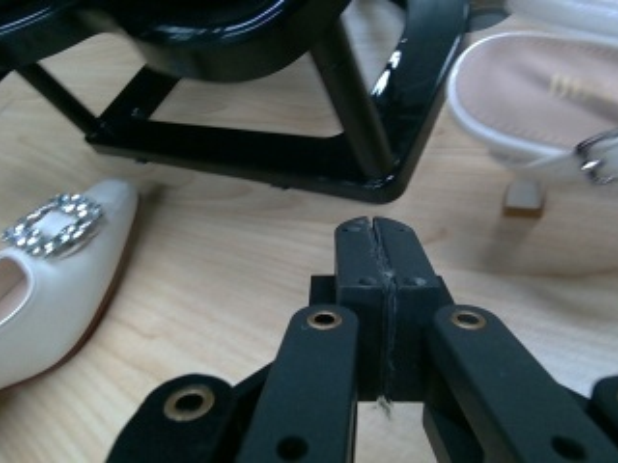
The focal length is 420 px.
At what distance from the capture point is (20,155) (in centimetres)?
40.1

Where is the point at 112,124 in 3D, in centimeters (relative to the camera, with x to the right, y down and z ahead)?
(-15.0, -8.3, 33.2)

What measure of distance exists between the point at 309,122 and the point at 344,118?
0.093 meters

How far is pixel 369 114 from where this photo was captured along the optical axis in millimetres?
171

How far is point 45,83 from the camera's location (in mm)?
299

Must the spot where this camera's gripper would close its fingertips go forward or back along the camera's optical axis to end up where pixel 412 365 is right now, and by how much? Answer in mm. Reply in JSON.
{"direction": "back", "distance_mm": 33}

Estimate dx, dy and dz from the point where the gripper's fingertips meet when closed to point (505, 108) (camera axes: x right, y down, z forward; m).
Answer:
(0.043, -0.044, 0.012)

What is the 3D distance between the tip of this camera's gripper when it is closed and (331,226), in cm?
9.8

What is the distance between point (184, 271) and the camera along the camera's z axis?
234 millimetres

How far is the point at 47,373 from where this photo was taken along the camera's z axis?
23.5 centimetres

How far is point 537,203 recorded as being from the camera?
0.168 m

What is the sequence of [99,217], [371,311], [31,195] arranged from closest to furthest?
[371,311] → [99,217] → [31,195]

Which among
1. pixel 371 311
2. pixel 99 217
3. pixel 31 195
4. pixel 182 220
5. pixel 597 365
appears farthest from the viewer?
pixel 31 195

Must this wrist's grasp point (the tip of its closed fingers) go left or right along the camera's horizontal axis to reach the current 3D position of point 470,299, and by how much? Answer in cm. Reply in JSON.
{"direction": "right", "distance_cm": 4.7}

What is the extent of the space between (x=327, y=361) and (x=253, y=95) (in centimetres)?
26.9

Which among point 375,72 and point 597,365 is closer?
point 597,365

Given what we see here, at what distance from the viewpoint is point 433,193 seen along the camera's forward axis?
195 mm

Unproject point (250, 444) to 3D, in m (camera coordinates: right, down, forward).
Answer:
(-0.007, 0.024, 0.048)

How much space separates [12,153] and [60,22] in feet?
0.829

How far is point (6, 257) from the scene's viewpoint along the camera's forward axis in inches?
9.24

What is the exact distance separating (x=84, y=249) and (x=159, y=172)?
87 mm

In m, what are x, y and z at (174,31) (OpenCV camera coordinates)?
(-0.045, -0.068, 0.144)

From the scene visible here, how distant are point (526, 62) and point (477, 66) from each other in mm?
14

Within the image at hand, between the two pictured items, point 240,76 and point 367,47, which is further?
point 367,47

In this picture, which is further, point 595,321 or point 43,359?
point 43,359

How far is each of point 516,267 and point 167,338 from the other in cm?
16.6

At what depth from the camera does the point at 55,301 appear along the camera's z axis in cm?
21.3
